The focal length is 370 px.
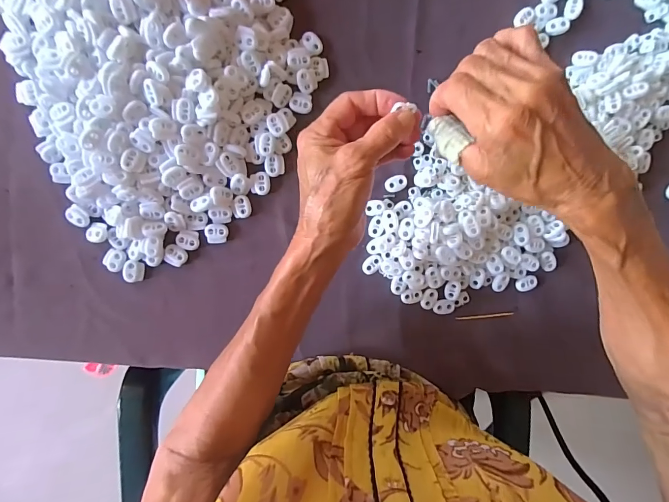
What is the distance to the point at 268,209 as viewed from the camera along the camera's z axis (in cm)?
37.3

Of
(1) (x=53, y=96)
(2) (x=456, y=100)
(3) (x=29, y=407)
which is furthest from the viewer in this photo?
(3) (x=29, y=407)

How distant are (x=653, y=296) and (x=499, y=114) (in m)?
0.159

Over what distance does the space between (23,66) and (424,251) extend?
0.401 metres

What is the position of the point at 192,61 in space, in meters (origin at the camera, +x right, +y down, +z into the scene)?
(-0.124, -0.165, 0.326)

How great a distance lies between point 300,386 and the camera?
1.216 feet

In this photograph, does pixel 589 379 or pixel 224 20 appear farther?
pixel 589 379

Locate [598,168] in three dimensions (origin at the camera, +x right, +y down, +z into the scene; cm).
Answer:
(15.4, -4.8, 21.8)

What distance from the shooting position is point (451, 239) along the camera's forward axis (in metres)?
0.368

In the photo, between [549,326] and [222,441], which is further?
[549,326]

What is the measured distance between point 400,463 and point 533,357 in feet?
0.706

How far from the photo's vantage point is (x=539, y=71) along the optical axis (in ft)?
0.700

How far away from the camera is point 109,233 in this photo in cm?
35.6

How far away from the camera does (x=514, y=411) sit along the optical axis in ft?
1.429

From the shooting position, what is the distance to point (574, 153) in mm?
211

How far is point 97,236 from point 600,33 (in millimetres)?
539

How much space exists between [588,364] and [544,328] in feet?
0.190

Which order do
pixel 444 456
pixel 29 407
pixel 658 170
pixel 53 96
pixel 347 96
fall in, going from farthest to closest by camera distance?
pixel 29 407
pixel 658 170
pixel 53 96
pixel 444 456
pixel 347 96

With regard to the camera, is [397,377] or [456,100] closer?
[456,100]

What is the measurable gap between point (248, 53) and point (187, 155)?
0.107m

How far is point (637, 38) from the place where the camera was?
37.9 centimetres

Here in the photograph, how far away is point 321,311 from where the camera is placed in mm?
395

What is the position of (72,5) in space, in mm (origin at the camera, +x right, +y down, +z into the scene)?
(-217, -204, 309)
